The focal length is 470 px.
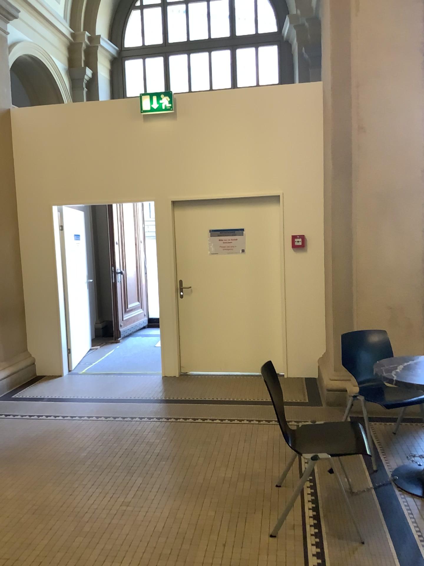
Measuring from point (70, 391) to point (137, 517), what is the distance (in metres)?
2.42

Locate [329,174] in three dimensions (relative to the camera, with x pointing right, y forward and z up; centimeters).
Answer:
(108, 430, 93)

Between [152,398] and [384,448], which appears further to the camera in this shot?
[152,398]

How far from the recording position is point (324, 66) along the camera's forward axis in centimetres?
424

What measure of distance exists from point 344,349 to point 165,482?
184 centimetres

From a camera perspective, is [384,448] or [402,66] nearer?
[384,448]

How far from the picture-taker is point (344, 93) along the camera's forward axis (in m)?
4.04

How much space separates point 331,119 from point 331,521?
3.22 m

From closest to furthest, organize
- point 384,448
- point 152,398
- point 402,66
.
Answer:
point 384,448 → point 402,66 → point 152,398

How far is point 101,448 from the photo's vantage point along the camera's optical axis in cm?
354

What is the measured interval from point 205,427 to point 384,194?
2.44 metres

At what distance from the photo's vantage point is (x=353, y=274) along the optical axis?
4.17m

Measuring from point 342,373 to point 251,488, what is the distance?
1666 millimetres

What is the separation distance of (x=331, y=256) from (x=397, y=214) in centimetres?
67

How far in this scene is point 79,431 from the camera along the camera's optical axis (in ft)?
12.7

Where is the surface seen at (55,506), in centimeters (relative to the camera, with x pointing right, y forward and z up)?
(-92, 278, -135)

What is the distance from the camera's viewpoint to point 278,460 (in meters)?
3.29

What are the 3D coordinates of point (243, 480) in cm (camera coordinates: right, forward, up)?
(20, 303, -130)

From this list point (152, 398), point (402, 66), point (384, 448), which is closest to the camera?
point (384, 448)

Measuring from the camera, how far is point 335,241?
13.9 ft

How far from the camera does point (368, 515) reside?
257cm

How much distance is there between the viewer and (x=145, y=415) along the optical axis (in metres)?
4.18
